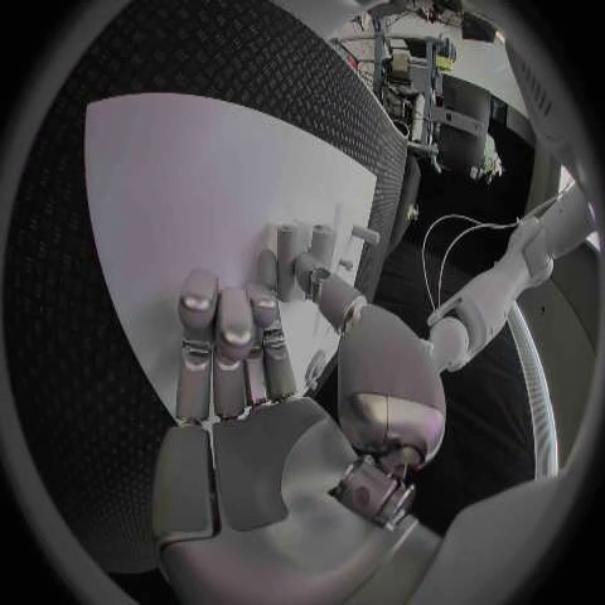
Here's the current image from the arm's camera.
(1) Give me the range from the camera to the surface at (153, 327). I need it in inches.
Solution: 3.1 inches.
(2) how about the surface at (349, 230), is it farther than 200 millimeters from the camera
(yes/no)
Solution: Yes.
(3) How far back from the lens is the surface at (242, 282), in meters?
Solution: 0.126 meters.
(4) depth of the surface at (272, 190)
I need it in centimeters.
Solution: 11.6 centimeters.
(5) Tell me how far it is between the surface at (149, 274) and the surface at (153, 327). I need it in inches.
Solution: 1.0 inches.
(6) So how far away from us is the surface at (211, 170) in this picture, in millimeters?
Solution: 77 millimeters.
